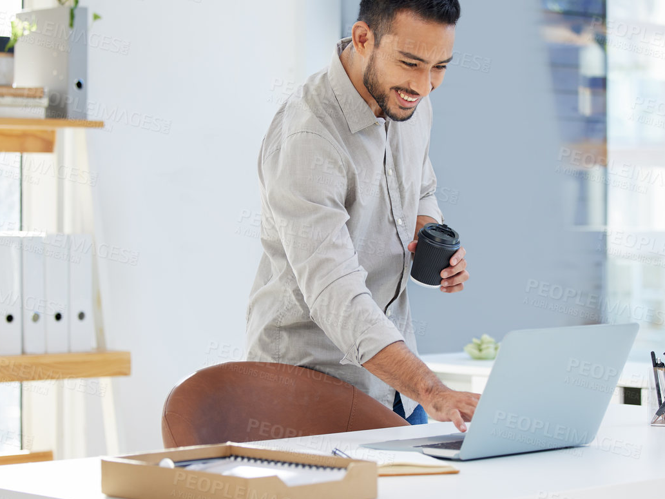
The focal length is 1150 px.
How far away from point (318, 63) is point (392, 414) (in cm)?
219

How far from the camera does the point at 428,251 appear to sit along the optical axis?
209 centimetres

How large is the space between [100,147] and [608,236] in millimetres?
1683

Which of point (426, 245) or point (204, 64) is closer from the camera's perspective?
point (426, 245)

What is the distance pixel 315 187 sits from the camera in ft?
6.93

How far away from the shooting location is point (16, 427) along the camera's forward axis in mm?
3830

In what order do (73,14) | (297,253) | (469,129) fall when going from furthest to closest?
(469,129)
(73,14)
(297,253)

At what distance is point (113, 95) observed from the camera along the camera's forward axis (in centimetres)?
379

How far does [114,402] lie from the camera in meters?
3.65

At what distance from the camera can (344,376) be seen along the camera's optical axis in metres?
2.28

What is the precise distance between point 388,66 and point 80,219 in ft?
5.52

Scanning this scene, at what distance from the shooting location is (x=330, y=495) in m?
1.27

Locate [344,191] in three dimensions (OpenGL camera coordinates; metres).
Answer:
(0.02, 0.11, -2.20)

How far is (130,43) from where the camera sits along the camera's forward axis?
12.6ft

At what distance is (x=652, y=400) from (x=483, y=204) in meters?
1.98

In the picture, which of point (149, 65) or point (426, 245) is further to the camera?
point (149, 65)

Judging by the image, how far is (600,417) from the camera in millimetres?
1752

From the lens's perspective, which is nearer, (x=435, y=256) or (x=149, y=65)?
(x=435, y=256)

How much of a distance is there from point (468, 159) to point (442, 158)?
11cm

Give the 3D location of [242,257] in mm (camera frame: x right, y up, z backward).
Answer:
(-314, -28, -4007)

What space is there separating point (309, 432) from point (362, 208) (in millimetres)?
466

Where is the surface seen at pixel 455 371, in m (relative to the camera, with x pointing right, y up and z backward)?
(0.36, -0.36, -3.39)

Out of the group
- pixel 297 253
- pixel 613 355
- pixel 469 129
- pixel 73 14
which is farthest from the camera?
pixel 469 129
